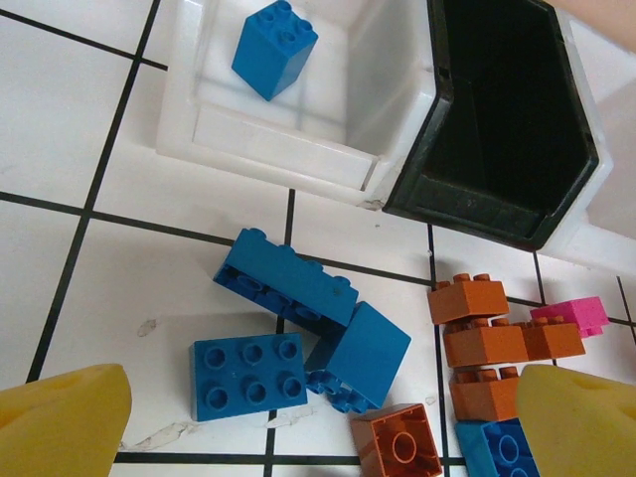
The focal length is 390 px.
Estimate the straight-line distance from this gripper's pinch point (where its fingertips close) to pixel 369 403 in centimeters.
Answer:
9.2

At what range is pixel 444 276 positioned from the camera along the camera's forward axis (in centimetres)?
25.7

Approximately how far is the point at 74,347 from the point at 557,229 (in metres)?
0.278

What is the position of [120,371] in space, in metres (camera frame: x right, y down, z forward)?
(-0.046, 0.031, 0.092)

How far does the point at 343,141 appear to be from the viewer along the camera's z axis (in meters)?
0.261

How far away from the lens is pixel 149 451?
160mm

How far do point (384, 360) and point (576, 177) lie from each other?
16.8 cm

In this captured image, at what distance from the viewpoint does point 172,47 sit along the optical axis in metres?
0.161

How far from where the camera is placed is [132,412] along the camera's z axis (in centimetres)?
16.2

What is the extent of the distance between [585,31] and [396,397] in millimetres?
308

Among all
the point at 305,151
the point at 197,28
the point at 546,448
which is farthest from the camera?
the point at 305,151

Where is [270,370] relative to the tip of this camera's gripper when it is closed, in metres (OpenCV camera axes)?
(-0.021, 0.022, 0.077)

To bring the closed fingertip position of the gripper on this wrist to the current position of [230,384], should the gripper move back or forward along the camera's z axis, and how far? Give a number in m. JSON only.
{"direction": "forward", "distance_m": 0.069}

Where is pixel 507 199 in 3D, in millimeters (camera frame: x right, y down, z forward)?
(118, -26, 240)

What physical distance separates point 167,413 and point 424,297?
0.516 feet

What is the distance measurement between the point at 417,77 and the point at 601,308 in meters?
0.200

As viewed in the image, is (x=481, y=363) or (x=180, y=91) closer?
(x=180, y=91)

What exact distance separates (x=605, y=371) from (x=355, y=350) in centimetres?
22.8

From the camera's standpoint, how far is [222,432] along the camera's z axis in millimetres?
173

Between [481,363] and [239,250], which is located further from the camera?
[481,363]

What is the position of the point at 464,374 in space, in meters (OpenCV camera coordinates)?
(0.085, 0.076, 0.224)

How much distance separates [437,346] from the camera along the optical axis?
0.235 metres

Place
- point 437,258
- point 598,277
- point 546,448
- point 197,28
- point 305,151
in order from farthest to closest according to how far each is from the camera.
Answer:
point 598,277 → point 437,258 → point 305,151 → point 197,28 → point 546,448

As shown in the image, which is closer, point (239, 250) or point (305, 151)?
point (239, 250)

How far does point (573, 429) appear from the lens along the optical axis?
75 mm

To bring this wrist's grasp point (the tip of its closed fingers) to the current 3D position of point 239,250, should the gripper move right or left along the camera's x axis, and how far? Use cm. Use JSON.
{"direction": "left", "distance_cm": 3.5}

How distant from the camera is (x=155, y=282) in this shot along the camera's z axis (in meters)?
0.184
